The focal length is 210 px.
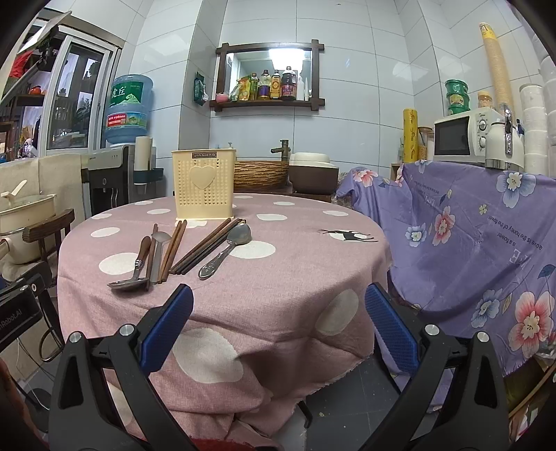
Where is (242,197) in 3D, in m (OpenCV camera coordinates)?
(-0.134, -0.100, 0.786)

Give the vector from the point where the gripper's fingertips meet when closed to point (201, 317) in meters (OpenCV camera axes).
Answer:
(-0.066, 0.043, 0.030)

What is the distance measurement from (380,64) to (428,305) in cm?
155.9

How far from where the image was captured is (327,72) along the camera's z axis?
3.830ft

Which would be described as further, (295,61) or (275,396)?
(295,61)

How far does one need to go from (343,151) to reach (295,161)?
1.867 feet

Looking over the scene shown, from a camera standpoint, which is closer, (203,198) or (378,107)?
(203,198)

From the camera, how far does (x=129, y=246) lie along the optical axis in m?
0.28

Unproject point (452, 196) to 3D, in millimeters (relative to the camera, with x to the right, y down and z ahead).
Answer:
(672, -108, 618)

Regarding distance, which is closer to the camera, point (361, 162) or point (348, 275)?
point (348, 275)

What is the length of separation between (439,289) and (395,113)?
1.21 m

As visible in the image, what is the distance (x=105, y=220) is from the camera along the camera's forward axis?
1.341ft

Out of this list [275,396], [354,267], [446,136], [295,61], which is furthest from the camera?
[295,61]

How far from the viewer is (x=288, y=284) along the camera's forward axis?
21.2cm

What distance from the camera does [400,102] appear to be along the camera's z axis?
1.16 metres

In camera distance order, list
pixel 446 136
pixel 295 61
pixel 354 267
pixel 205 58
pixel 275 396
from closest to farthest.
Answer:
pixel 275 396, pixel 354 267, pixel 446 136, pixel 205 58, pixel 295 61

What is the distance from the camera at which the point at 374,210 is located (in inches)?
33.70

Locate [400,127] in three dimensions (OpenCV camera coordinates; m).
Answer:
(0.858, -0.683, 1.214)

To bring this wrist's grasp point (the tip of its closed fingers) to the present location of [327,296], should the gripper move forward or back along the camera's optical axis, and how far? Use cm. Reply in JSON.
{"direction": "forward", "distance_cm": 7.7}

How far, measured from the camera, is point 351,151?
1.30 meters

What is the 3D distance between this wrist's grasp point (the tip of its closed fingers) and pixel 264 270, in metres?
0.12

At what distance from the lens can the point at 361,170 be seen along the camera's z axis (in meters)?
0.96

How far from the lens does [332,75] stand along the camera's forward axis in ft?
3.84

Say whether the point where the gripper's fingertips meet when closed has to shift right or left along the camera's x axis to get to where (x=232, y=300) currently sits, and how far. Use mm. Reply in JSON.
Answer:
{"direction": "left", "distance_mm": 42}

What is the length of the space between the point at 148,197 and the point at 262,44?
4.159ft

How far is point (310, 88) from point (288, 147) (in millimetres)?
445

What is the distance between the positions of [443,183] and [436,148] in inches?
12.17
